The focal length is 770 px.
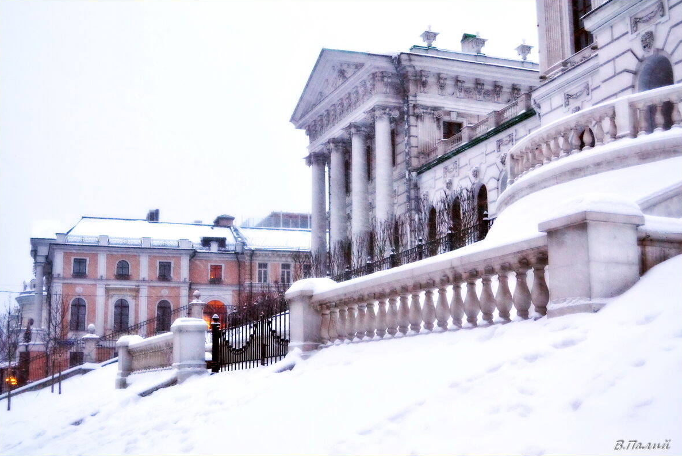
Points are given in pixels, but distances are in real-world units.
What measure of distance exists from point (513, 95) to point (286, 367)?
3634 centimetres

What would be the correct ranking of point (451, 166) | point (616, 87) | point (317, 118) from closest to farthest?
point (616, 87)
point (451, 166)
point (317, 118)

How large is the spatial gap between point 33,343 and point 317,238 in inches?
875

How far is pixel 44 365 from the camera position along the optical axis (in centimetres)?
5345

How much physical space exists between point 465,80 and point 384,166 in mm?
6890

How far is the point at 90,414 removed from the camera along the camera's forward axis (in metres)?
15.3

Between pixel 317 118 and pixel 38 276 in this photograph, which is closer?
pixel 317 118

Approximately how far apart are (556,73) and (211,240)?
45964 millimetres

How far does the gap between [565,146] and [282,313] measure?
7.82 metres

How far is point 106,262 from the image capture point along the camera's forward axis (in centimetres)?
6338

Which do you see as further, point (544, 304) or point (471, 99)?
point (471, 99)

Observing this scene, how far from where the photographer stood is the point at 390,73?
41683 millimetres

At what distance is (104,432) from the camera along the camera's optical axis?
1246cm

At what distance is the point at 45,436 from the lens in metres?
13.6

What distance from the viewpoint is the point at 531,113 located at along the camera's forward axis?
31886 millimetres

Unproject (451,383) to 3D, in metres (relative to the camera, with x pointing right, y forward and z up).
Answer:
(0.94, 6.58, -1.32)

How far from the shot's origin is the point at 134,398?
1509 cm

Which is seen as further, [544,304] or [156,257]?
[156,257]

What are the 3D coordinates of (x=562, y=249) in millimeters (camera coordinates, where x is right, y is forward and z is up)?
(1997, 6960, -189)

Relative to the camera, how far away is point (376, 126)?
41.9 metres

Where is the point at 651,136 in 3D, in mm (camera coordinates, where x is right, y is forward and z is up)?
(4705, 11716, 1382)

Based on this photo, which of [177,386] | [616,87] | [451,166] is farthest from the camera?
[451,166]

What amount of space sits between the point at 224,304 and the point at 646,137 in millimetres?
55794
